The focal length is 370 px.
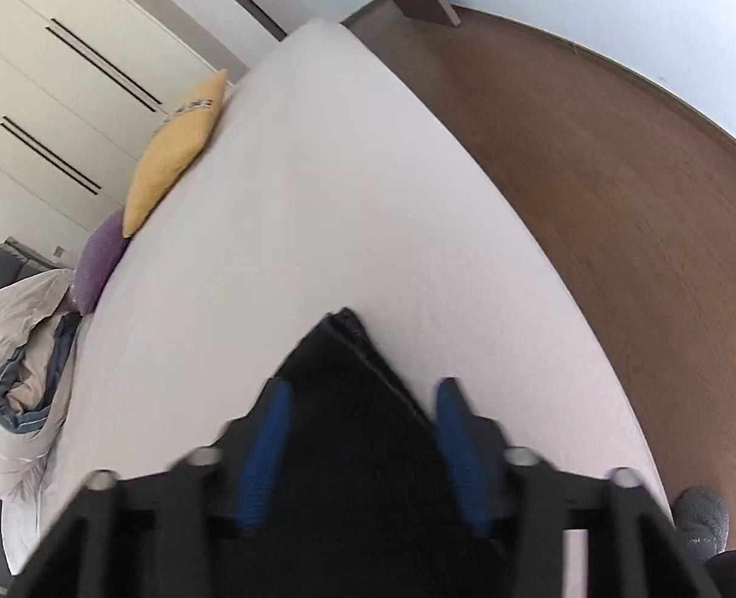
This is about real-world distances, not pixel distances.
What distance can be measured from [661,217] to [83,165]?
2.96 metres

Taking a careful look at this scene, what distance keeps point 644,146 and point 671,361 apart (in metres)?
0.55

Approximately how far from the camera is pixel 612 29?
68.3 cm

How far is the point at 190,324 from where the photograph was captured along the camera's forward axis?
374 millimetres

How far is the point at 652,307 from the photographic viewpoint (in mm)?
565

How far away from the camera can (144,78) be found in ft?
5.21

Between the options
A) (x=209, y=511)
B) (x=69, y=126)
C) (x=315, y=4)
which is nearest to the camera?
(x=209, y=511)

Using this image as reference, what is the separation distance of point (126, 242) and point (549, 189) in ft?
3.92

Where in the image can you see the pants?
(341, 371)

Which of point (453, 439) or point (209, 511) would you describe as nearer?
point (209, 511)

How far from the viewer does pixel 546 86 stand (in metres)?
0.96

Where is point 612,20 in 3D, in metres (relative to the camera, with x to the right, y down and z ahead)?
(0.698, -0.779, 0.649)

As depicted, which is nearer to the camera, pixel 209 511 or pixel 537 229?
pixel 209 511

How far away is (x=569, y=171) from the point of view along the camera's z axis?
802mm

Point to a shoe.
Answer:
(700,519)

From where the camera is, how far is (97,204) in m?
2.12

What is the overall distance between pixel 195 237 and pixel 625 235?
2.692 feet

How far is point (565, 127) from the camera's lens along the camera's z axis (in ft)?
2.82

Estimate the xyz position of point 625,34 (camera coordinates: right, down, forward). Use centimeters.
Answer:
(72.6, -73.1, 64.6)
